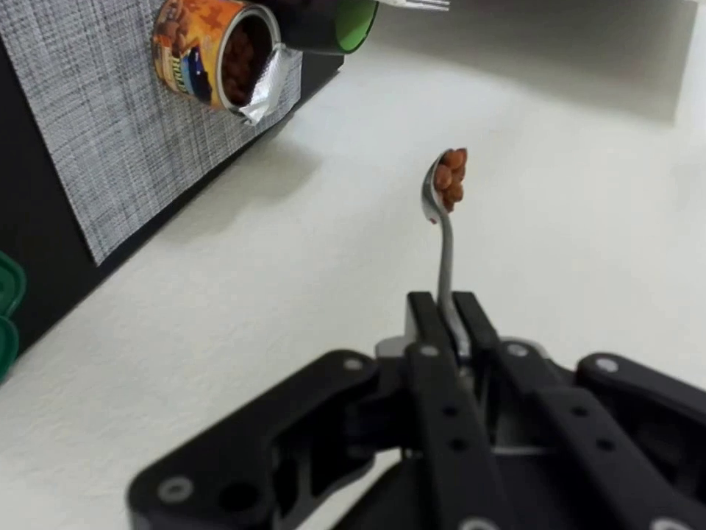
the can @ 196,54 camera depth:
386mm
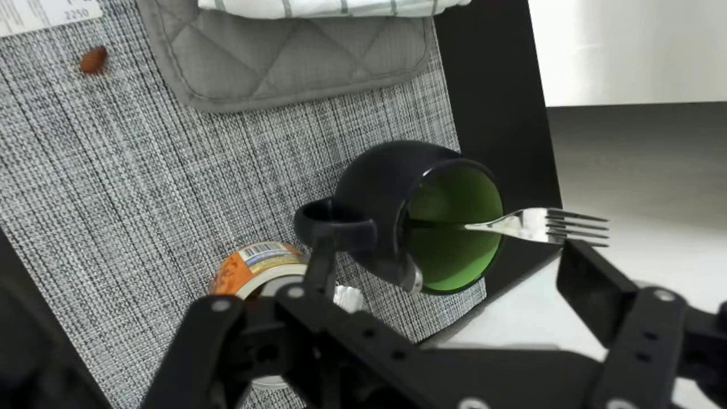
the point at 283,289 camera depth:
116mm
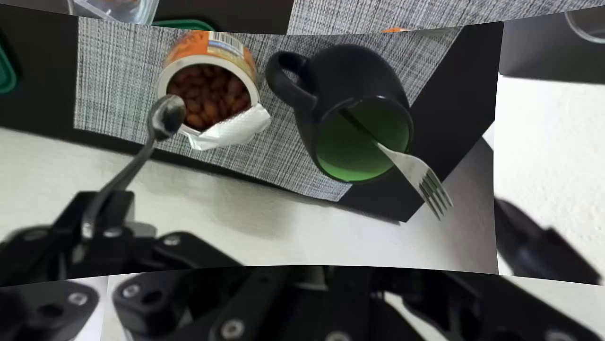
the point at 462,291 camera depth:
87mm
